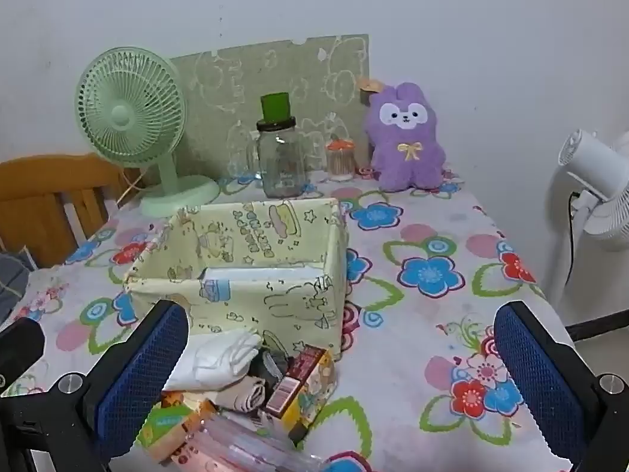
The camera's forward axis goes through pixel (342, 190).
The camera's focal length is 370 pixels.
> pos of the purple plush rabbit relative to cam, x right, y up, z backward, in inches
(4.4, 5.5, -25.7)
> The camera defines the axes x right, y up, z backward. What's the position of the green lid relative to it in inches?
(-4.4, 6.3, -24.2)
> Determine the 3D coordinates of the green fan in the camera frame, defined as x right, y up, z backward, and express them in inches.
(-13.3, 6.0, -19.9)
